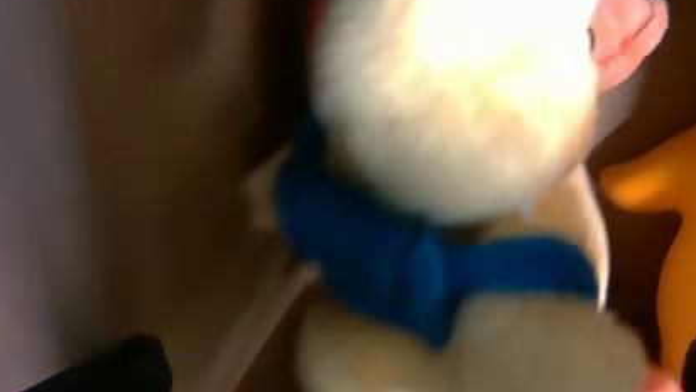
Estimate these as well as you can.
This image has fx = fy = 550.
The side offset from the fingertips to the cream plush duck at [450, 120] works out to 0.006 metres right.
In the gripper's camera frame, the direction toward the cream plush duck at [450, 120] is up.
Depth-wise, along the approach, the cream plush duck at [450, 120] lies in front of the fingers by 0.017 metres.
